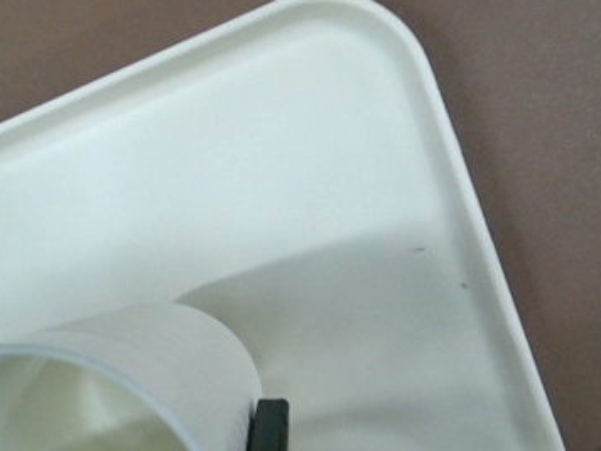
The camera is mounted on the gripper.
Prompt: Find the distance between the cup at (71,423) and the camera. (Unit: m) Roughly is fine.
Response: 0.18

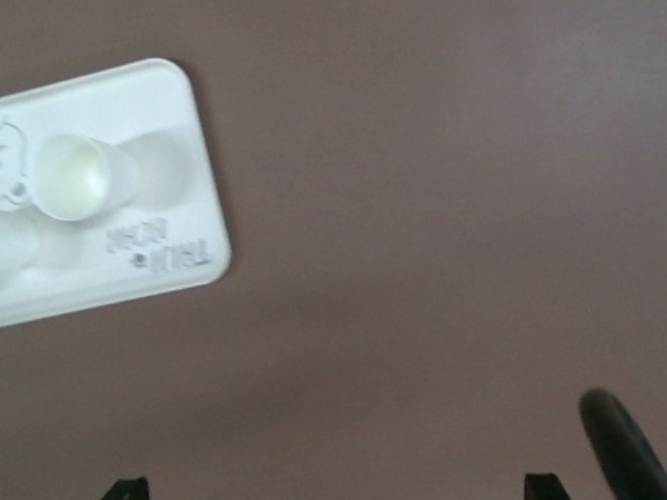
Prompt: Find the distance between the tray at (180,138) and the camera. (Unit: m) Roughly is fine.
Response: 0.62

